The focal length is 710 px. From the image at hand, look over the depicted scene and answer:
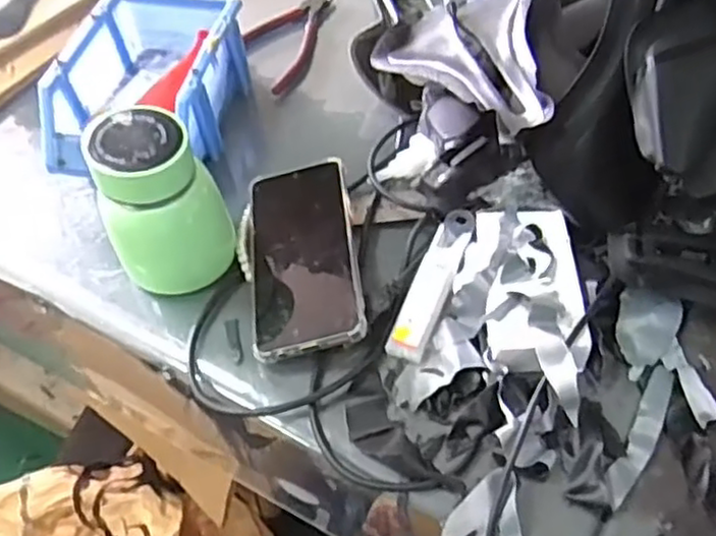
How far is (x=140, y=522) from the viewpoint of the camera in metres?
0.902

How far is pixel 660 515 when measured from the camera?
411mm

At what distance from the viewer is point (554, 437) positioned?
0.440m

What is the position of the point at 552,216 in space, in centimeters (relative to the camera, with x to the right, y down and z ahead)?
(14.4, -3.9, 51.6)

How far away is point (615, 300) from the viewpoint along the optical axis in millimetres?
487

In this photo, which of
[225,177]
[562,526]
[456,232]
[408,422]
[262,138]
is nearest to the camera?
[562,526]

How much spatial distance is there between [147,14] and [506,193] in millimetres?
375

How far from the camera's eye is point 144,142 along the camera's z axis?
46.0 centimetres

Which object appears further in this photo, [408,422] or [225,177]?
[225,177]

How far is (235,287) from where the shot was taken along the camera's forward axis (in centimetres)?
53.3

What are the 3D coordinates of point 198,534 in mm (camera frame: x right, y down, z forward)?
(-221, 373, 1010)

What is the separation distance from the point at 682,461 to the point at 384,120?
0.417m

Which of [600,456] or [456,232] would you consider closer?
[600,456]

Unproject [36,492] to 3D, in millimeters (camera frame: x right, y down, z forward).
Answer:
(-434, 307, 1007)

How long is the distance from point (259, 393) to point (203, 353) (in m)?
0.051

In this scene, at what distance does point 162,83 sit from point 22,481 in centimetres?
65.9

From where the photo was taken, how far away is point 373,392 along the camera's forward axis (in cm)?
47.4

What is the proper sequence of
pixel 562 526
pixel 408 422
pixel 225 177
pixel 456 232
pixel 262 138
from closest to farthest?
1. pixel 562 526
2. pixel 408 422
3. pixel 456 232
4. pixel 225 177
5. pixel 262 138

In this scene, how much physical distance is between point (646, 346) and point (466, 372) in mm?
128

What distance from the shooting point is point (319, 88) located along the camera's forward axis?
2.333 feet

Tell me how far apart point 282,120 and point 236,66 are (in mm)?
78

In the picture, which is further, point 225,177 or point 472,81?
point 225,177

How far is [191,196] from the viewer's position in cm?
49.6
